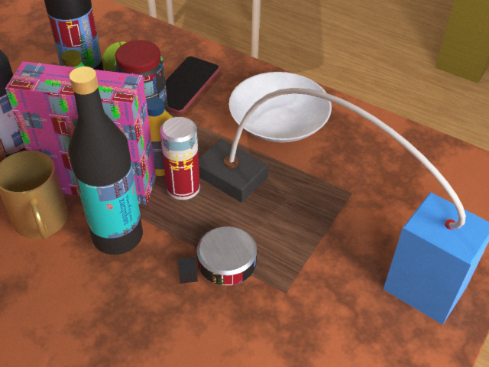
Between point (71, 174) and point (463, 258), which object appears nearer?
point (463, 258)

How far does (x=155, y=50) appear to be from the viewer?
1.031 metres

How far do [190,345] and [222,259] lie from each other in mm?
124

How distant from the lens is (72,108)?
88.1 centimetres

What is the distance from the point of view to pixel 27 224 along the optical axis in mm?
940

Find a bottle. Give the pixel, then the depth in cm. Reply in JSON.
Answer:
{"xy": [103, 170], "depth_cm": 81.6}

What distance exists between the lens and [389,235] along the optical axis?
978mm

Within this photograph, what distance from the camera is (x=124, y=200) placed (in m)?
0.875

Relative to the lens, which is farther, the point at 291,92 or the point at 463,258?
the point at 291,92

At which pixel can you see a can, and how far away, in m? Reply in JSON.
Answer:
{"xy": [180, 157], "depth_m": 0.943}

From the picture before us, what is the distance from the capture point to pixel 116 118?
88.0cm

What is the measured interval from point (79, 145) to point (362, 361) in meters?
0.453

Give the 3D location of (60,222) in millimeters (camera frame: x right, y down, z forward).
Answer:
(-275, 59, 972)

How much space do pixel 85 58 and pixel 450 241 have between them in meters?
0.703

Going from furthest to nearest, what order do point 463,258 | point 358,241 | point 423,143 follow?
1. point 423,143
2. point 358,241
3. point 463,258

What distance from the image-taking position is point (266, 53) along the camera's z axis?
8.968 ft

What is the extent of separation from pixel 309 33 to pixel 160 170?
6.395 feet

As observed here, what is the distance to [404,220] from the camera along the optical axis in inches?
39.24

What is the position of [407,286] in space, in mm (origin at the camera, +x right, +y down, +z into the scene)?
(219, 138, 871)
